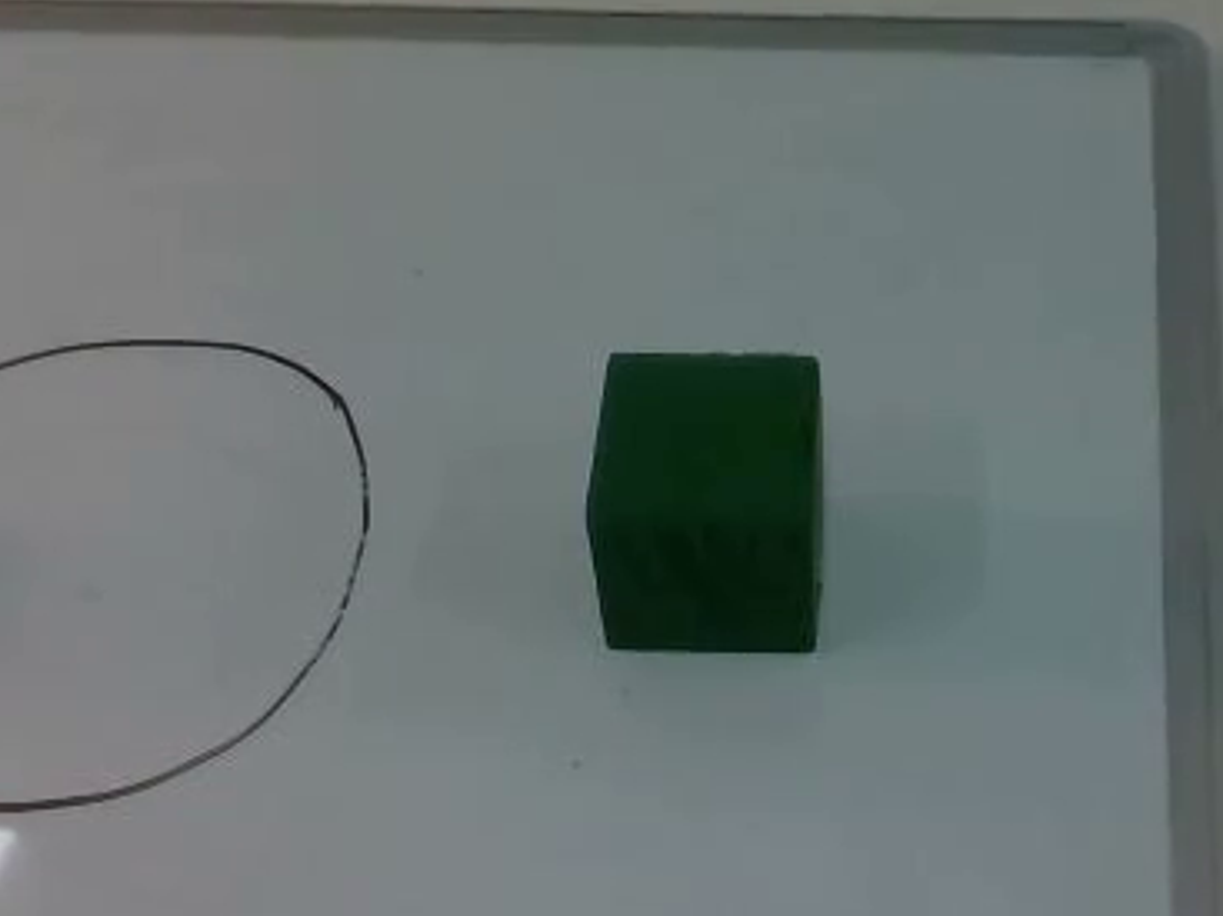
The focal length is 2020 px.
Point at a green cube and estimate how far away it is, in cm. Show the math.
Location: (704, 507)
Edge pixels: (704, 354), (704, 651)
Span in pixels = 651 − 354 = 297 px
Physical span ≈ 6.8 cm
Distance = focal length × physical span ÷ span in pixels = 2020 × 6.8 ÷ 297 = 46.2 cm
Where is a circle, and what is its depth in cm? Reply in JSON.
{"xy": [81, 571], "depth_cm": 49.7}
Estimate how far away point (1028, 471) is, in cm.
50.7
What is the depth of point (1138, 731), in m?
0.456
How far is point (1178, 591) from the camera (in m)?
0.482
